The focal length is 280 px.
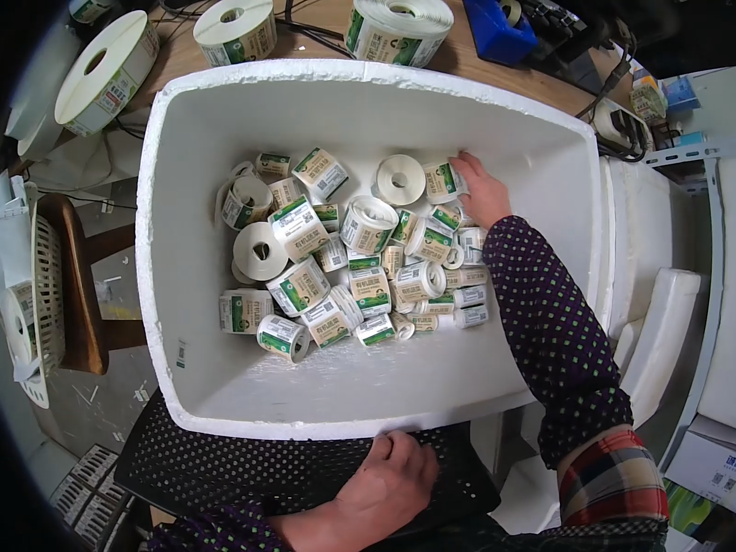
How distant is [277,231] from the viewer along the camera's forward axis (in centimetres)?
39.4

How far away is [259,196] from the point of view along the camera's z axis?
43.6cm

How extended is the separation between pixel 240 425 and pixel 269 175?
40.9 cm

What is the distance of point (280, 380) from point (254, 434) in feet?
0.34

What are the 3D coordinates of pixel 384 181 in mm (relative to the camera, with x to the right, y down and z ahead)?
(25, -163, 471)

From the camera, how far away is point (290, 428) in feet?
0.88

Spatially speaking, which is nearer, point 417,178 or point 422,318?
point 417,178

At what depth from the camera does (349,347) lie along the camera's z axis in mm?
492

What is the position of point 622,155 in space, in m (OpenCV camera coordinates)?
(0.384, -0.188, 0.271)

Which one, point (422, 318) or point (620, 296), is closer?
point (620, 296)

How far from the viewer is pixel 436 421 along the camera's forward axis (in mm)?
291

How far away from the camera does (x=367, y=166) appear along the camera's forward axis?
0.51m

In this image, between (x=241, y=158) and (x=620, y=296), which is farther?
(x=241, y=158)

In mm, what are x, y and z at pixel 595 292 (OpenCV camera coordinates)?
(324, 27, 309)

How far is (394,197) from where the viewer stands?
0.49 metres

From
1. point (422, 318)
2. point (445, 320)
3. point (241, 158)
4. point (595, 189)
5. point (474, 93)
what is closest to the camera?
point (474, 93)

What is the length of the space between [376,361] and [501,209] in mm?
311

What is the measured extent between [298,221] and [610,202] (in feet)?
1.62

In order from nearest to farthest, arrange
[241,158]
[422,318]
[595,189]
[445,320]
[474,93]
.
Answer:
[474,93]
[595,189]
[241,158]
[422,318]
[445,320]

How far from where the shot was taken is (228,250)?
1.450 feet

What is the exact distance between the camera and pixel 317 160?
42.9cm

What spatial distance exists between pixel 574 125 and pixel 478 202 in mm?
196

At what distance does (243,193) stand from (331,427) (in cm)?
38.4
